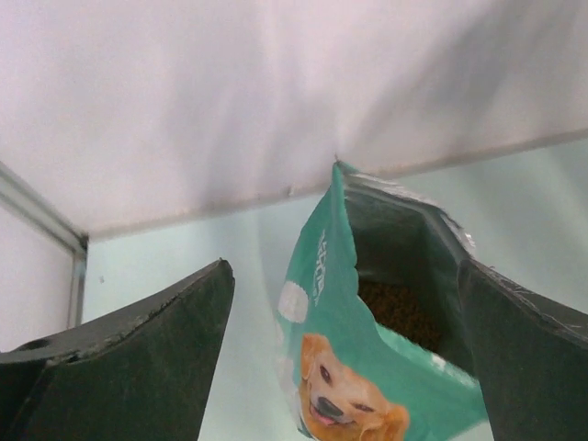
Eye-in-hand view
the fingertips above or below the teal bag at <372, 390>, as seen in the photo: Above.
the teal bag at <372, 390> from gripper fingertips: 15cm.
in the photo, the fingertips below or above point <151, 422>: Above.
